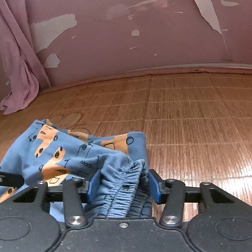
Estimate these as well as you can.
<question>The point at (x=166, y=83) closer than the gathered elastic waistband at (x=122, y=193)?</question>
<answer>No</answer>
<question>The point at (x=7, y=60) closer than the point at (x=90, y=156)?</question>
<answer>No</answer>
<question>The point at (x=174, y=96) closer than the pants at (x=78, y=154)?</question>
<answer>No</answer>
<question>The point at (x=175, y=12) closer than the point at (x=187, y=150)?</question>
<answer>No</answer>
